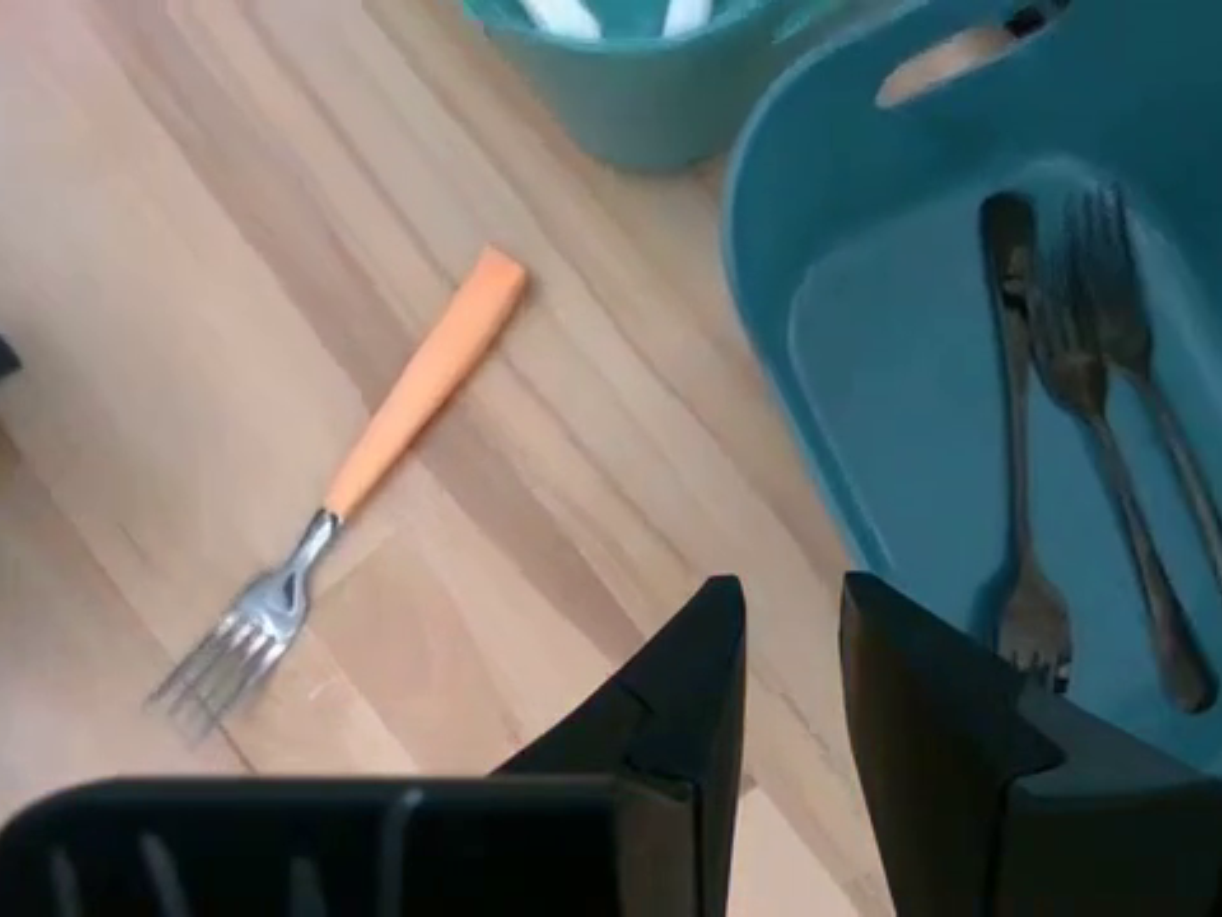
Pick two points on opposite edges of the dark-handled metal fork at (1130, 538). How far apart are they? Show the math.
Actual size ≈ 16.8 cm
Opposite edges: (1048, 258), (1180, 706)
Size in pixels = √((1180 − 1048)² + (706 − 258)²) = 467 px
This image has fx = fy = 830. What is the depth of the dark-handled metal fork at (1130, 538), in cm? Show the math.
Depth = focal length × actual size / size in pixels = 830 × 16.8 / 467 = 29.9 cm
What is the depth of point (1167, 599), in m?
0.298
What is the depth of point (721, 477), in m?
0.300
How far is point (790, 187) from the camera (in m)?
0.233
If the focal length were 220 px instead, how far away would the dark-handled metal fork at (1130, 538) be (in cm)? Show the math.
Depth = focal length × actual size / size in pixels = 220 × 16.8 / 467 = 7.9 cm
